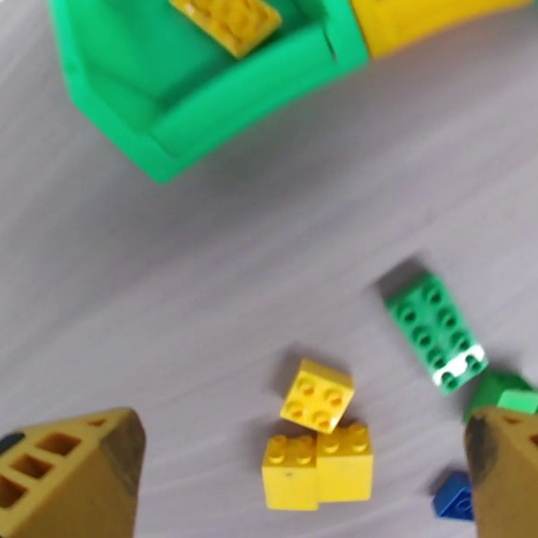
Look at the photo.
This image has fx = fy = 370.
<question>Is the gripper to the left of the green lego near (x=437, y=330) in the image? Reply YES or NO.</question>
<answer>YES.</answer>
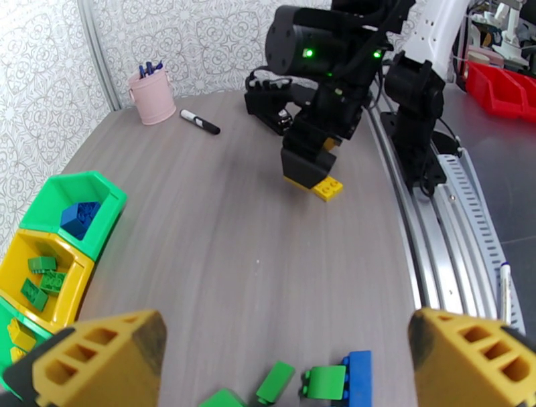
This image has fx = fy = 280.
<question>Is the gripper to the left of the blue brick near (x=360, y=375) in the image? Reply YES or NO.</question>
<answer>YES.</answer>
